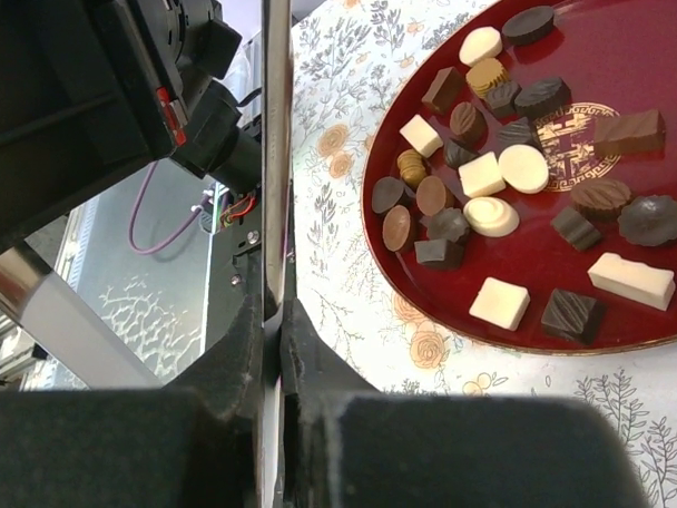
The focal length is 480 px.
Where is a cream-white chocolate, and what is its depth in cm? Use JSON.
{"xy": [638, 282], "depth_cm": 24.9}
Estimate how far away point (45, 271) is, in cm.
13.3
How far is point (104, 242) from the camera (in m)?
0.80
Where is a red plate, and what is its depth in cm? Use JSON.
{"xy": [645, 51], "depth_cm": 31.8}
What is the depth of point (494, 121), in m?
0.37
